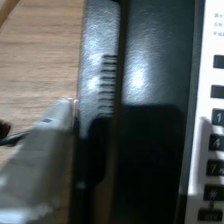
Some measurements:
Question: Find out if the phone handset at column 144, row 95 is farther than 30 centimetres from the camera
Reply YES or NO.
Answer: NO

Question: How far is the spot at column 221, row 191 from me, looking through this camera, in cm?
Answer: around 17.2 centimetres

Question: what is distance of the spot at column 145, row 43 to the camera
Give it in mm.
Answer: around 166 millimetres

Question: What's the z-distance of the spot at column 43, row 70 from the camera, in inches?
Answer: around 8.2 inches

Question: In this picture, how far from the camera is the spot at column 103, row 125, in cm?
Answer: around 11.9 centimetres

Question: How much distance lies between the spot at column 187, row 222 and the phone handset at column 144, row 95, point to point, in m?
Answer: around 0.084 metres

